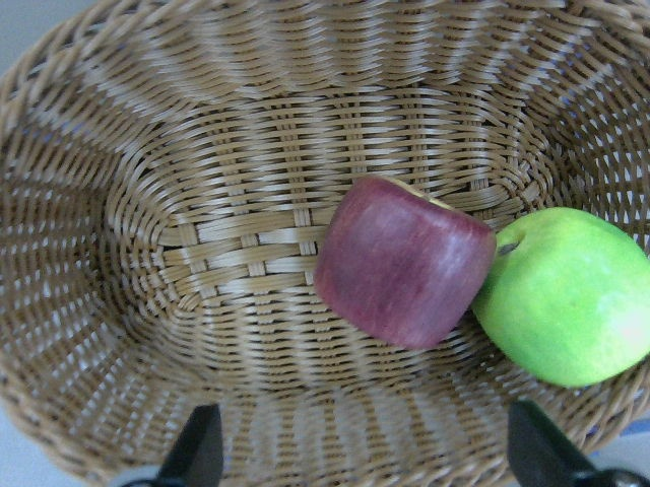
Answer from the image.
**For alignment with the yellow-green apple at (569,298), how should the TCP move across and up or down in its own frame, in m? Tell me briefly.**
You'd move 0.093 m to the right and 0.029 m up.

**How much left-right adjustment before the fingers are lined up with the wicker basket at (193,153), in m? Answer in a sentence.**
Compared with the fingertips, the wicker basket at (193,153) sits off to the side by 0.082 m to the left.

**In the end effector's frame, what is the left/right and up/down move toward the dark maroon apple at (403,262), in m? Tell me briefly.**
Move 0.020 m to the right and 0.046 m up.

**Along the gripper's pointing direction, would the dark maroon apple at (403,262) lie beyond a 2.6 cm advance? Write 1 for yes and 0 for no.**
1

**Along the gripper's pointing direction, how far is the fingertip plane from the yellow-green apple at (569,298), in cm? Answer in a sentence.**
For the fingertips to be even with the yellow-green apple at (569,298), the arm must advance 4.8 cm.

